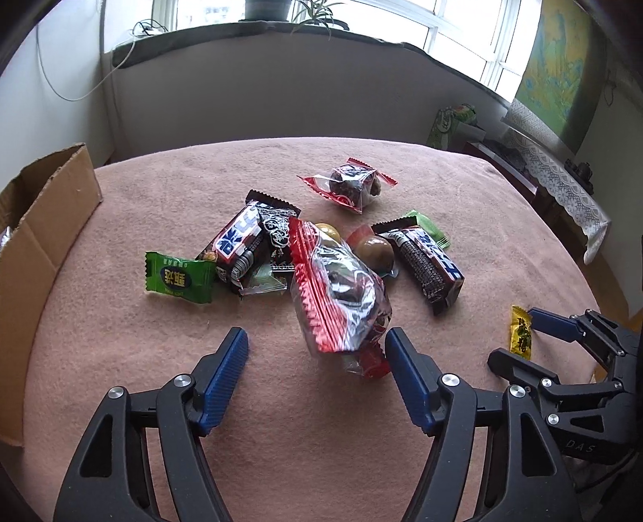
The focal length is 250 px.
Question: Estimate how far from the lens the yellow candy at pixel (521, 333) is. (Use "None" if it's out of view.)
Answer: 5.2 inches.

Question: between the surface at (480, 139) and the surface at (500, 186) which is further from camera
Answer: The surface at (480, 139).

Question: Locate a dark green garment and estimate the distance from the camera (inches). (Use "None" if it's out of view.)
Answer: None

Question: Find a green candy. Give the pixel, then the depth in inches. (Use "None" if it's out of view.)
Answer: (179, 277), 4.9 inches

